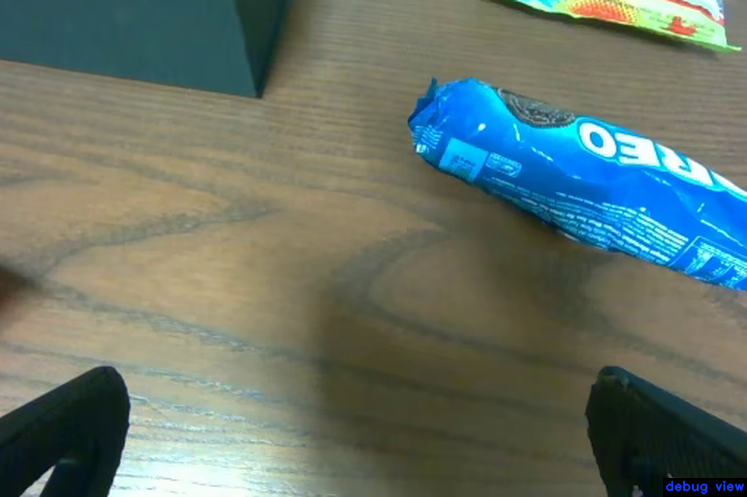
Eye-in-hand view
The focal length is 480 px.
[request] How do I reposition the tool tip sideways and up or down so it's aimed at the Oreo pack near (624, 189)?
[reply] 10.8 centimetres right; 0.7 centimetres up
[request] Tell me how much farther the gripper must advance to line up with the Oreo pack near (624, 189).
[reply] 11.0 centimetres
